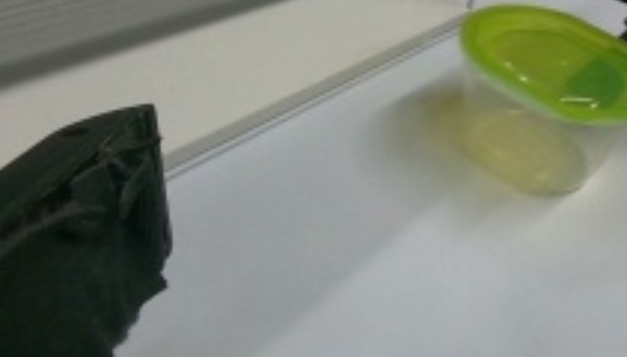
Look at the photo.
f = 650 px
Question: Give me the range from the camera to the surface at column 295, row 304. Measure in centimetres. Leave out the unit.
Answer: 24.7

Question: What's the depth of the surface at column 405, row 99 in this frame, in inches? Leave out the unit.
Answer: 14.2

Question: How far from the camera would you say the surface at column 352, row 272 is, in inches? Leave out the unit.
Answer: 10.3

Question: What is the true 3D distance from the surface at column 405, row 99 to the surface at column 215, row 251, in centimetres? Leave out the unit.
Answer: 15.1

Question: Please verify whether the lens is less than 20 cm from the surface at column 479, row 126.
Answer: no

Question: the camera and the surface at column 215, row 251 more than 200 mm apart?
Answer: yes

